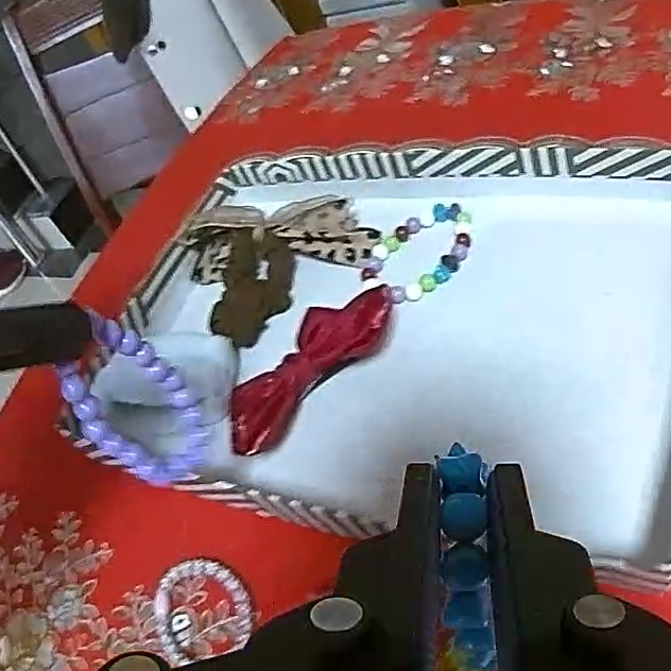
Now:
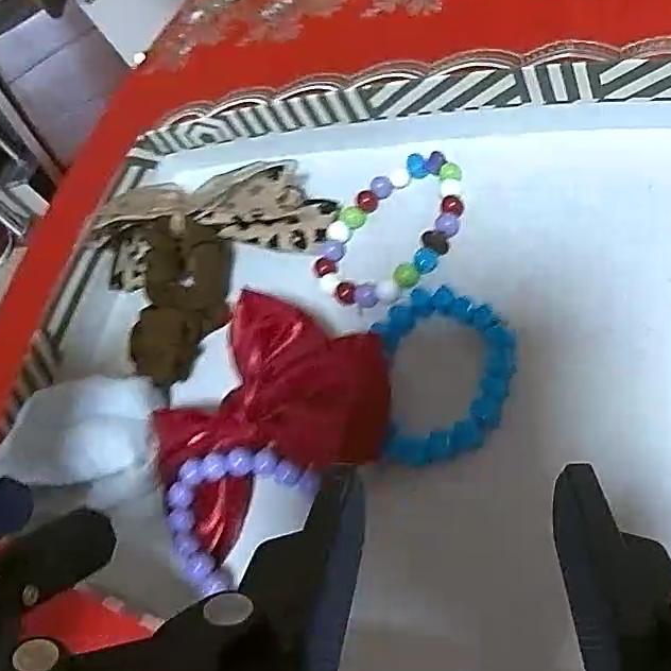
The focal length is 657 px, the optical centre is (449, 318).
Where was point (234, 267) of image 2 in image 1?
[296, 270]
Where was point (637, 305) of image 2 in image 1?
[584, 309]
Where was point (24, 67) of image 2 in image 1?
[81, 103]
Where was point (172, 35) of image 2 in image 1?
[240, 95]
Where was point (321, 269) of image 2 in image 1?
[365, 275]
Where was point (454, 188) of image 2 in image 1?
[466, 228]
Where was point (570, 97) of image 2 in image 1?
[553, 172]
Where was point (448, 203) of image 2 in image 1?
[460, 238]
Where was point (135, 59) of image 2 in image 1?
[190, 112]
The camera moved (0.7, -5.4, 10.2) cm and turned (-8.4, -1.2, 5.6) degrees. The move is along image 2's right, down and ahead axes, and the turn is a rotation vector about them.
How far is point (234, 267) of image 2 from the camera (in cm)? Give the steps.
In image 1: (296, 270)
Lens distortion: too large to triangulate
Depth ≈ 29.3 cm
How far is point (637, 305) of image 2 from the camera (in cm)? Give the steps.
In image 1: (584, 309)
Lens distortion: small
Corrected for the turn = (584, 309) rotated by (8.4, 1.2, -5.6) degrees = (594, 197)
Shift in y = 197 - 305 = -108 px
Pixels from centre = 197 - 318 = -121 px
Depth = (focal length · move down - pixels from centre · move ahead) / shift = (657 · (-5.4) - (-121) · 10.2) / (-108) = (-3547.8 - (-1234.2)) / (-108) = -2313.6 / (-108) = 21.4 cm
